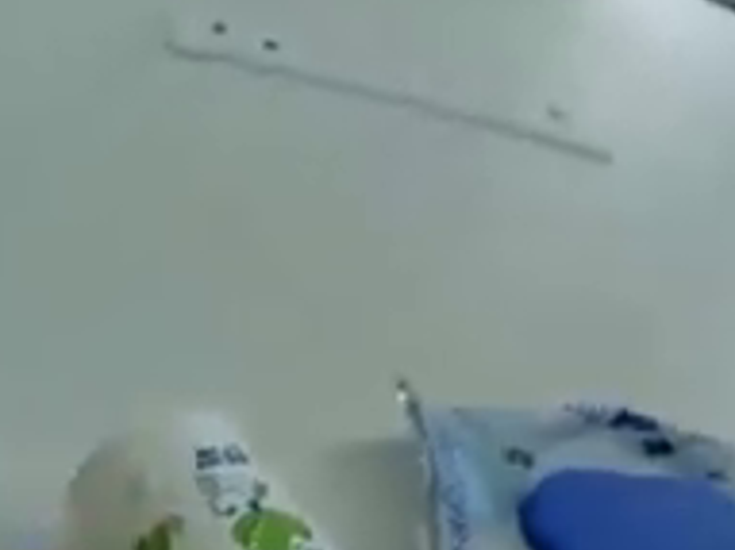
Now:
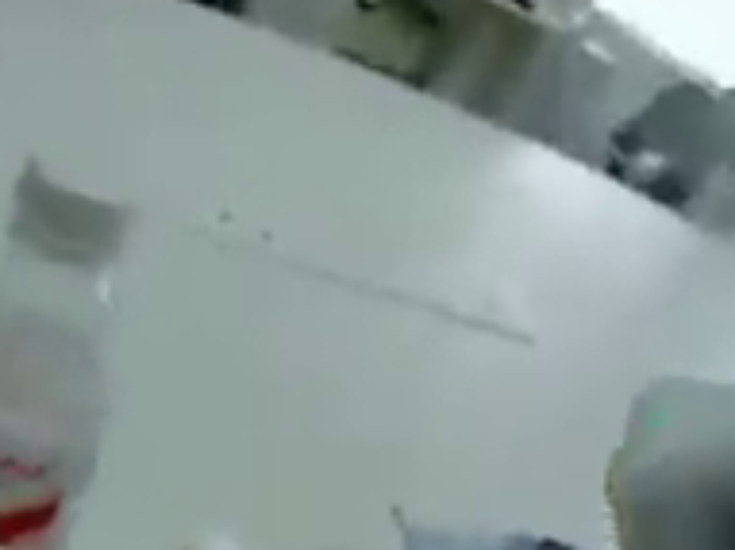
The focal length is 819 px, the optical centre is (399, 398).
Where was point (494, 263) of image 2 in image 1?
[562, 74]
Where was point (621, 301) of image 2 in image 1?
[714, 119]
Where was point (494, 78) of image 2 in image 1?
out of view
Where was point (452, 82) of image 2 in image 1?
out of view
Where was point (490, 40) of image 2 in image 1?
out of view
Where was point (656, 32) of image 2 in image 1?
out of view
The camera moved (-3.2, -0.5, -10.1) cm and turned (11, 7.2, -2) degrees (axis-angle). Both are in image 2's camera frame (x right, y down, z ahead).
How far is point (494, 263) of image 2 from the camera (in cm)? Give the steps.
In image 1: (562, 74)
Lens distortion: too large to triangulate
Depth ≈ 74.0 cm
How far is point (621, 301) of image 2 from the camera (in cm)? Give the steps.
In image 1: (714, 119)
Lens distortion: too large to triangulate
Depth ≈ 83.7 cm
